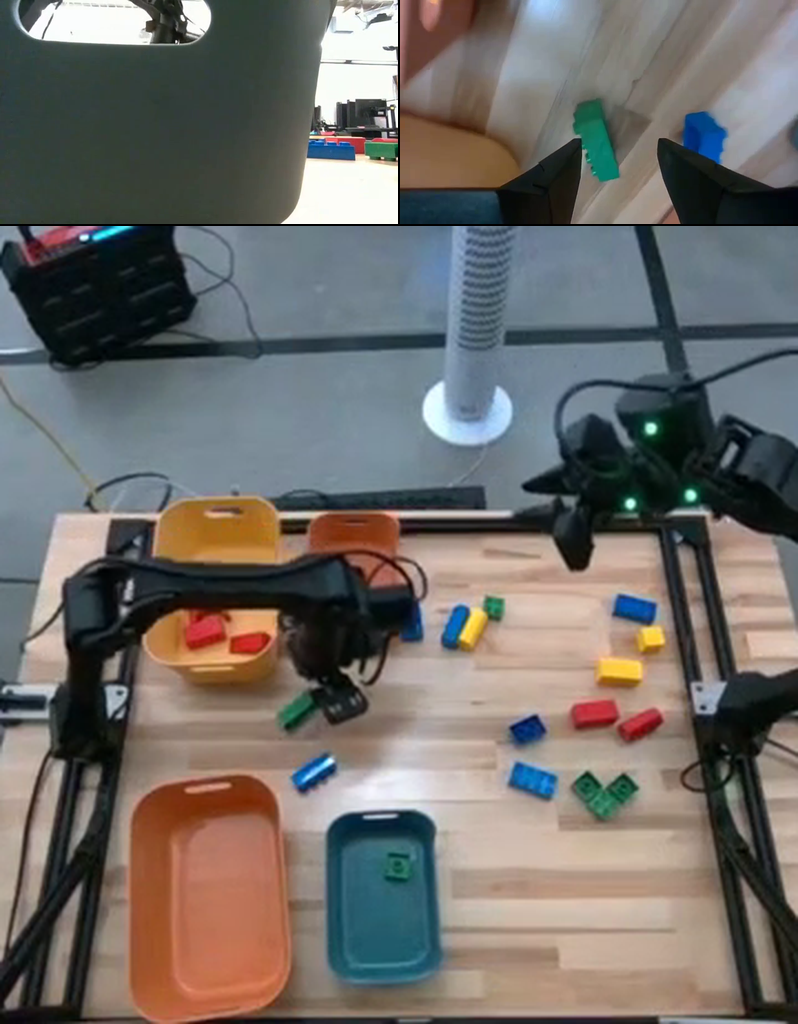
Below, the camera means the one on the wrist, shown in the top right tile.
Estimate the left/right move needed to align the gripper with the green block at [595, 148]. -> 1.4 cm to the left.
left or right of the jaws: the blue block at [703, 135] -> Right.
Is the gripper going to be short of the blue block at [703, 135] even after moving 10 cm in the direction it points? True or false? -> False.
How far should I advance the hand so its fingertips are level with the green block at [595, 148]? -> 3.8 cm.
